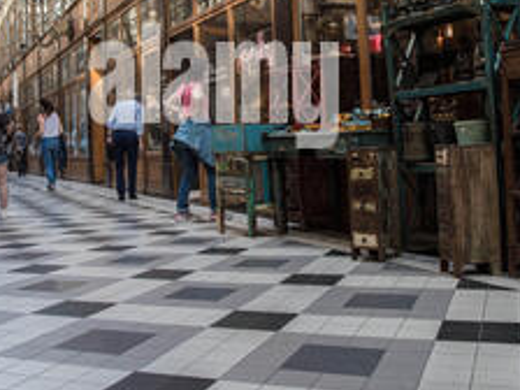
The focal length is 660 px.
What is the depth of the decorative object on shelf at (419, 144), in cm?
427.7
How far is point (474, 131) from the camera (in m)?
3.81
